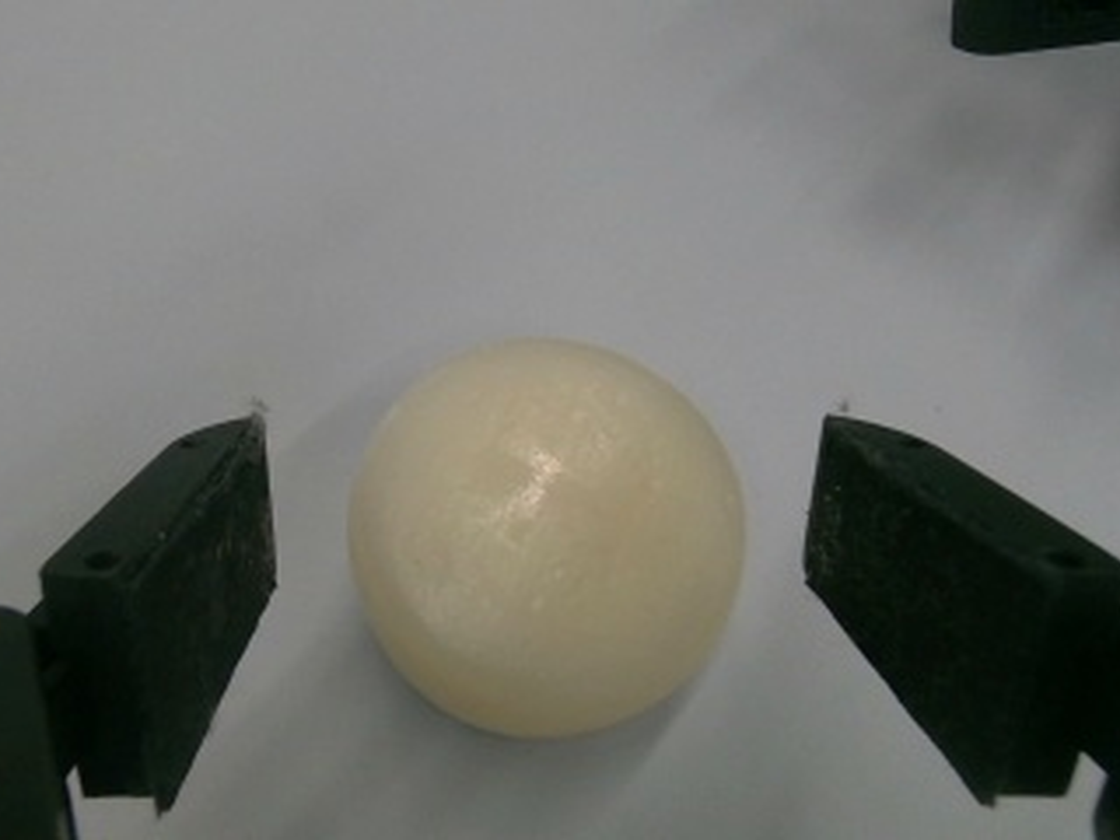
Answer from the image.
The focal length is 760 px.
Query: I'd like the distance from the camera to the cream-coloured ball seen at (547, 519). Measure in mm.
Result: 118 mm
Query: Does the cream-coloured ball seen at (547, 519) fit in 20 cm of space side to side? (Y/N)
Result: Y
